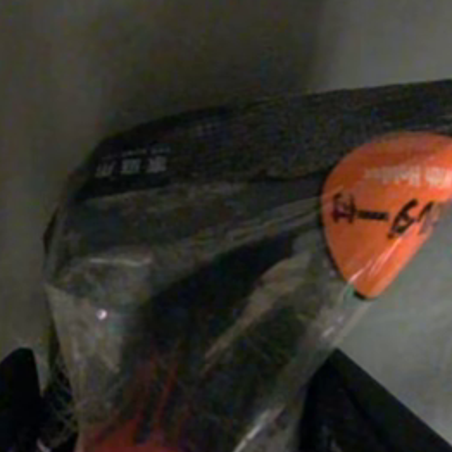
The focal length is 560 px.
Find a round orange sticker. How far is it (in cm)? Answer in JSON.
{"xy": [394, 214], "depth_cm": 6.4}
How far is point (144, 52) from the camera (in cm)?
8.9
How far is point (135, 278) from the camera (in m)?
0.069
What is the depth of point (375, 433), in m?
0.066
